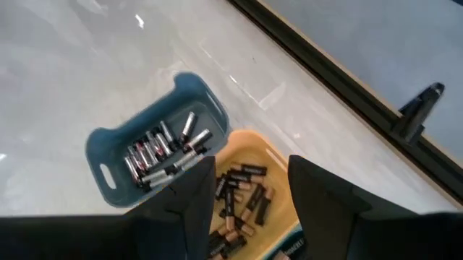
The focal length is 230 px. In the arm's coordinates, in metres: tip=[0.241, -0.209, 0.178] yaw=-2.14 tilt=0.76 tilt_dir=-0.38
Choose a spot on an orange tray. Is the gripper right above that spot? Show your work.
Orange tray: pixel (278, 189)
Where the gripper would land: (265, 200)
Offset right in the picture ≈ 0.016 m
Offset up in the picture ≈ 0.012 m
Picture right, in the arm's axes = (cos(yaw), sin(yaw)) = (cos(-2.14), sin(-2.14)) = (-0.539, -0.842)
Picture up, in the arm's axes = (-sin(yaw), cos(yaw)) = (0.842, -0.539)
Move = offset right × picture right + offset up × picture up = 0.016 × (-0.539, -0.842) + 0.012 × (0.842, -0.539) = (0.001, -0.020) m
Target = tip + move = (0.241, -0.209) + (0.001, -0.020) = (0.242, -0.229) m
Distance to move = √(0.001² + (-0.020)²) = 0.02002 m
Lined up (within 0.02 m)? 0.02002 ≥ 0.02, so no
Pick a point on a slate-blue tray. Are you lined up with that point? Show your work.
Slate-blue tray: pixel (148, 156)
Where the gripper would land: (265, 200)
Offset right in the picture ≈ -0.146 m
Offset up in the picture ≈ 0.057 m
Picture right, in the arm's axes = (cos(yaw), sin(yaw)) = (cos(-2.14), sin(-2.14)) = (-0.539, -0.842)
Picture up, in the arm's axes = (-sin(yaw), cos(yaw)) = (0.842, -0.539)
Move = offset right × picture right + offset up × picture up = -0.146 × (-0.539, -0.842) + 0.057 × (0.842, -0.539) = (0.127, 0.092) m
Target = tip + move = (0.241, -0.209) + (0.127, 0.092) = (0.368, -0.117) m
Distance to move = √(0.127² + 0.092²) = 0.157 m
Lined up (within 0.02 m)? 0.157 ≥ 0.02, so no
